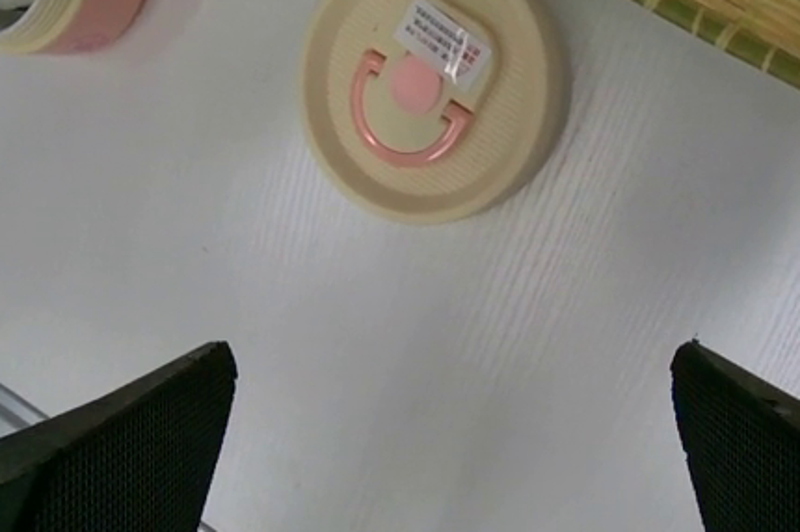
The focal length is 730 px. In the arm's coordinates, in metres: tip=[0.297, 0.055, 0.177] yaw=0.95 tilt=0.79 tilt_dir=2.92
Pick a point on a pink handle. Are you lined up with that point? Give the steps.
Pink handle: pixel (456, 116)
Spot straight below the gripper: (597, 247)
Error right in the picture ≈ -0.055 m
Error up in the picture ≈ 0.053 m
Picture right, in the arm's axes = (cos(yaw), sin(yaw)) = (cos(0.95), sin(0.95)) = (0.582, 0.813)
Picture up, in the arm's axes = (-sin(yaw), cos(yaw)) = (-0.813, 0.582)
Move = error right * picture right + error up * picture up = -0.055 * (0.582, 0.813) + 0.053 * (-0.813, 0.582) = (-0.075, -0.014) m
Goal = tip + move = (0.297, 0.055) + (-0.075, -0.014) = (0.222, 0.041) m
Length of the move = sqrt((-0.075)^2 + (-0.014)^2) = 0.076 m
Lined up (within 0.02 m)? 0.076 >= 0.02, so no
